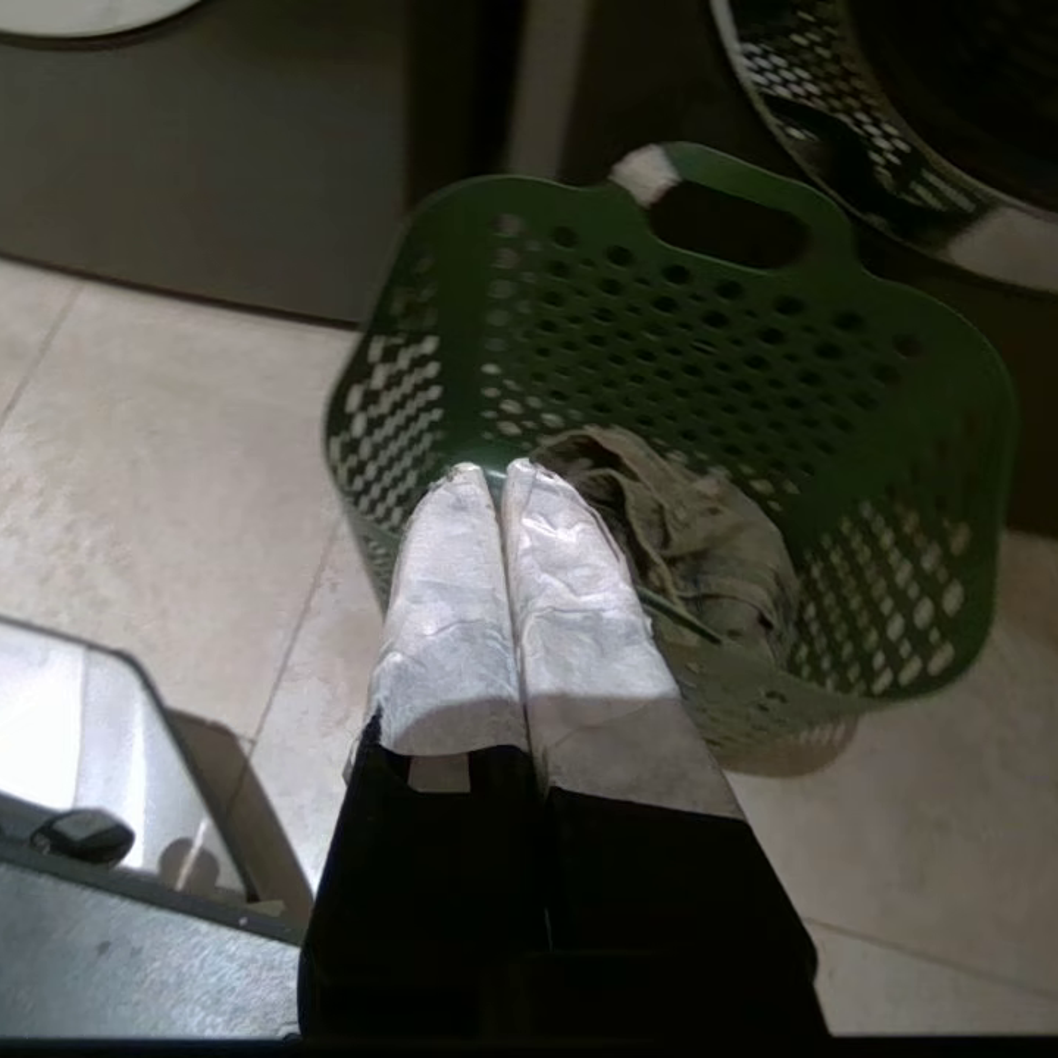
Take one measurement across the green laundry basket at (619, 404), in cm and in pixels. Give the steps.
Physical span ≈ 39.6 cm
Endpoints: (381, 294), (995, 577)
Span in pixels = √((995 − 381)² + (577 − 294)²) = 676 px
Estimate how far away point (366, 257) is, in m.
0.833
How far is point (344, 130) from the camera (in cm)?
70.7
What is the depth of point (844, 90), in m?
0.530
